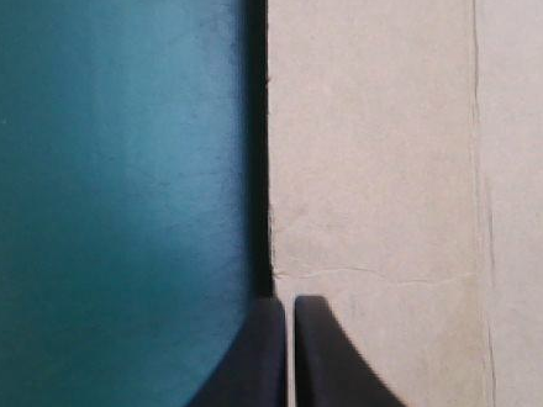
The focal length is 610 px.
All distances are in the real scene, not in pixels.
The spot at pixel (215, 233) and the spot at pixel (91, 292) sit about 50 mm from each other.
Relative to the camera, the spot at pixel (354, 337) sits at a depth of 248 mm.
The straight-line distance between the spot at pixel (536, 101) and the spot at pixel (161, 204) is 172 mm.
The spot at pixel (215, 233) has a depth from the camera of 240 mm.
The spot at pixel (161, 204) has a depth from the camera of 235 mm.
Seen from the camera, the spot at pixel (536, 101) lies at a depth of 272 mm.
